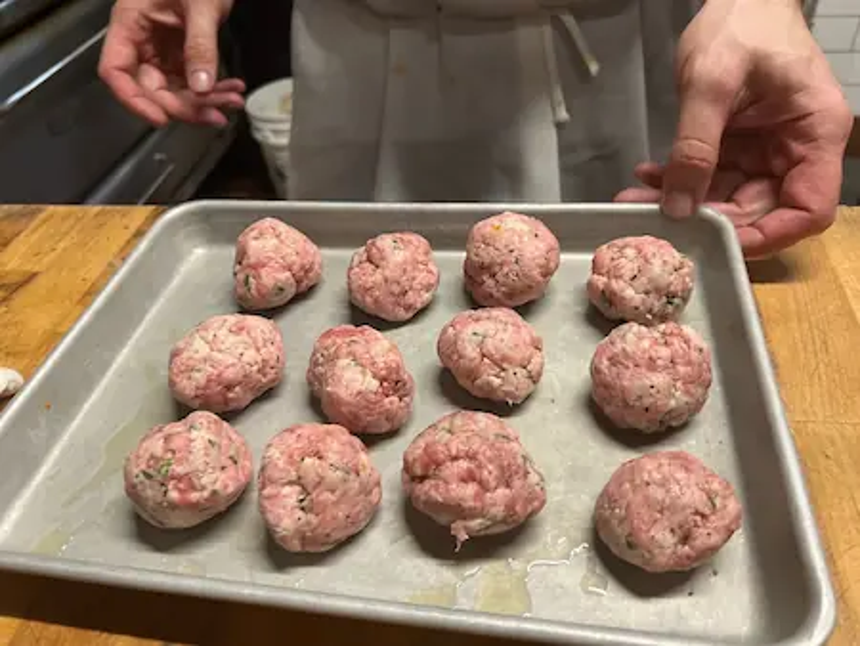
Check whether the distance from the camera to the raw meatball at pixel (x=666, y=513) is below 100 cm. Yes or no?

yes

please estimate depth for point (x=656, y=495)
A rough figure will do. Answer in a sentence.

The camera sees point (x=656, y=495) at a depth of 53 cm.

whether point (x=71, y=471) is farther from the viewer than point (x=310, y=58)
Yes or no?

no

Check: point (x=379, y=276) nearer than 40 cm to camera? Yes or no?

no

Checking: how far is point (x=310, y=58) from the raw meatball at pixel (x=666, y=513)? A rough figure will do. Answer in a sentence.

Going straight from point (x=310, y=58) to the raw meatball at pixel (x=666, y=513) covers 39 cm.

